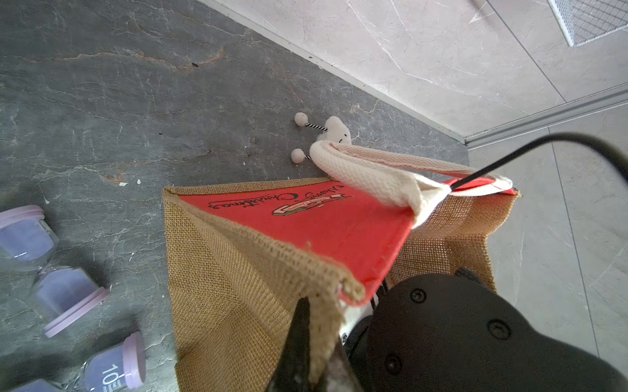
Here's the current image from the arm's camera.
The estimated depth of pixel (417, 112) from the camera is 59.1cm.
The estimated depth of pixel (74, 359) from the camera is 20.5cm.
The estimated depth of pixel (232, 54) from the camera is 33.8cm.
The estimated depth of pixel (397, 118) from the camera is 53.5cm.
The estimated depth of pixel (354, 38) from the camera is 40.3cm.
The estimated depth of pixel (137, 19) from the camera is 27.8cm.
